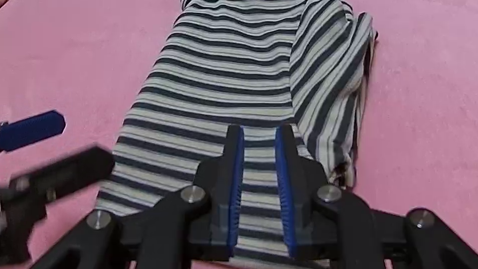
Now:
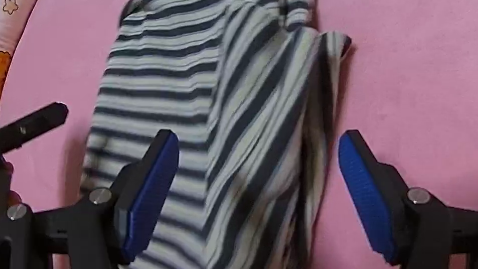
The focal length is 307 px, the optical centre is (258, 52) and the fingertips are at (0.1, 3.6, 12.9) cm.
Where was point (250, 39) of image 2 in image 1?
[329, 16]
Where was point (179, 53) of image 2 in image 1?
[254, 25]
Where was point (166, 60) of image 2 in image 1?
[242, 28]
